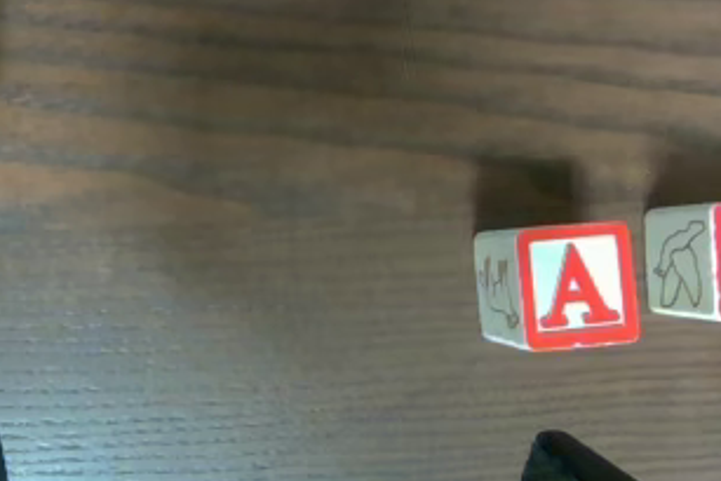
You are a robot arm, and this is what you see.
Question: Edge to edge, how wide is the block near column 557, row 282? In inches, please. Use a full sentence.
Answer: Measured across, the block near column 557, row 282 comes to 1.5 inches.

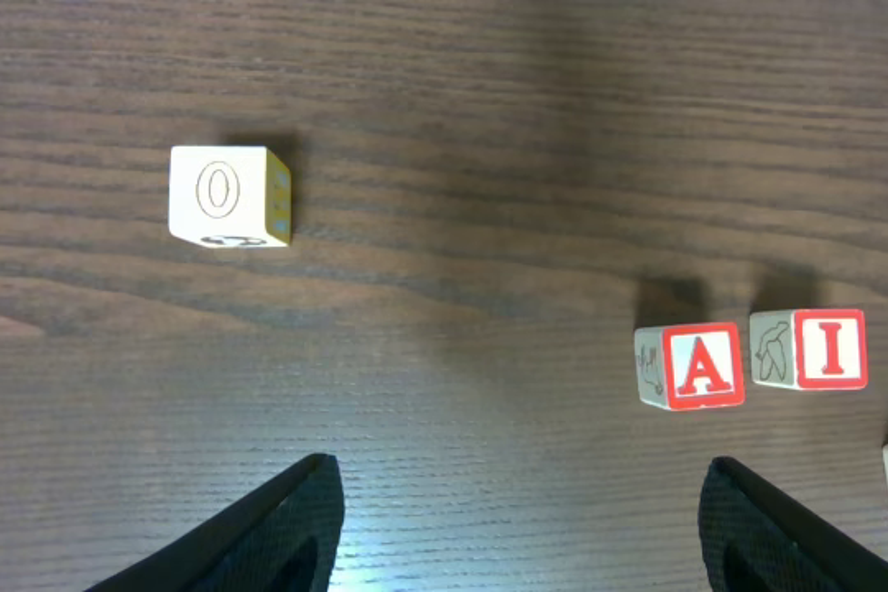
Question: Edge to edge, how wide is the cube near column 689, row 364? In inches, please. Use a full sentence.
Answer: Measured across, the cube near column 689, row 364 comes to 1.5 inches.

